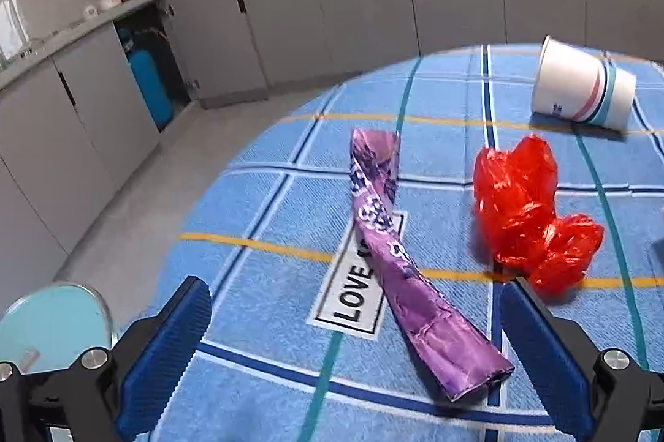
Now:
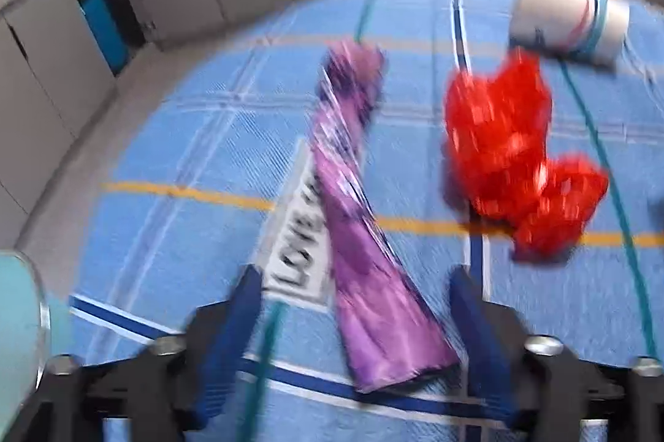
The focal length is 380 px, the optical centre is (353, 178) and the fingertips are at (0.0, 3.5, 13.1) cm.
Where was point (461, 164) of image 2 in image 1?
[485, 224]
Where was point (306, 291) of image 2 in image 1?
[359, 324]
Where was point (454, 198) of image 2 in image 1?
[480, 252]
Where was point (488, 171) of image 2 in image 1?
[506, 229]
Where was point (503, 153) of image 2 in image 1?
[518, 215]
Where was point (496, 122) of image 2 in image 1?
[512, 189]
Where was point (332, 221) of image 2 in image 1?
[384, 269]
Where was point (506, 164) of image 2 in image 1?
[521, 224]
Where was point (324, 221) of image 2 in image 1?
[372, 269]
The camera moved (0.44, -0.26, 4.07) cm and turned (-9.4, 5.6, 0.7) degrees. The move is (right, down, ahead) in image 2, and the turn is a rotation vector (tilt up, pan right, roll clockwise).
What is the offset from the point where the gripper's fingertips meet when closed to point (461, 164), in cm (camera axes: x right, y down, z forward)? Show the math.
Match in image 1: (485, 224)
Lens distortion: too large to triangulate
Estimated depth ≈ 15.2 cm
Right of the camera = (x - centre x) * depth / focal length = (461 - 353) * 15.2 / 380 = 4.3 cm
Down from the camera = (y - centre y) * depth / focal length = (164 - 178) * 15.2 / 380 = -0.6 cm
From the fingertips = (right, down, depth) - fingertips = (4.3, -0.6, 15.2) - (0.0, 3.5, 13.1) = (4.3, -4.1, 2.1) cm
Between the fingers? no
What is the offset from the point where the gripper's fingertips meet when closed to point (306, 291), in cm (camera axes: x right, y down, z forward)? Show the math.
Match in image 1: (359, 324)
Lens distortion: too large to triangulate
Estimated depth ≈ 14.7 cm
Right of the camera ≈ -1.9 cm
Down from the camera ≈ 4.5 cm
From the fingertips = (right, down, depth) - fingertips = (-1.9, 4.5, 14.7) - (0.0, 3.5, 13.1) = (-1.9, 1.0, 1.6) cm
Between the fingers? maybe
